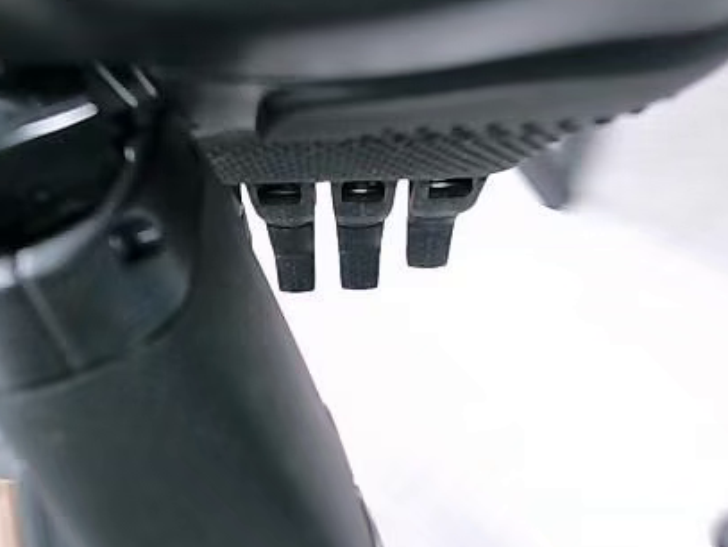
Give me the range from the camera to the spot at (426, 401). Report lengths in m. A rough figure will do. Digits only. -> 0.71
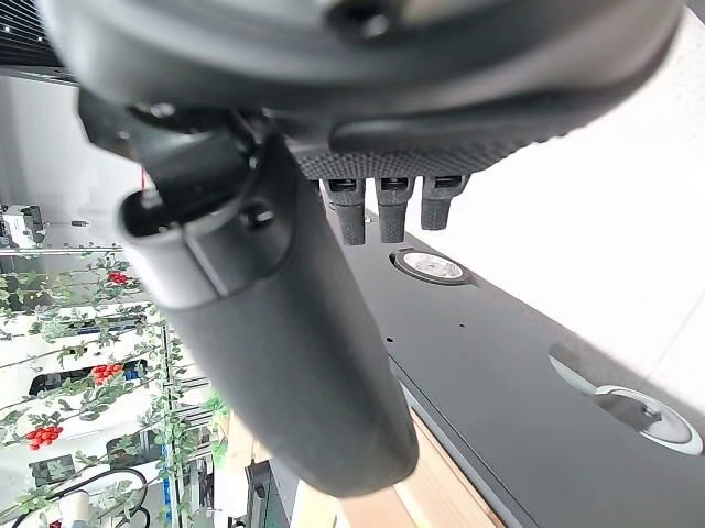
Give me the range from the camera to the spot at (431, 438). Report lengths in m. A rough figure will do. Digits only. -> 0.38
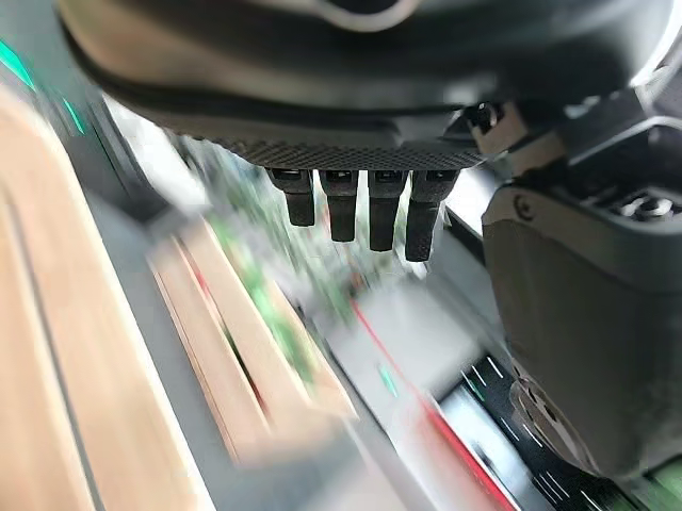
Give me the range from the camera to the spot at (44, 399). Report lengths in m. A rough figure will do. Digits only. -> 0.23
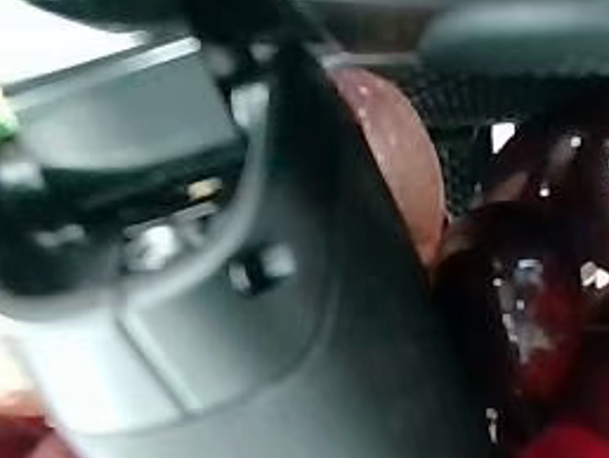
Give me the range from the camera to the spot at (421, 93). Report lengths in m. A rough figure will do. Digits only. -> 0.09
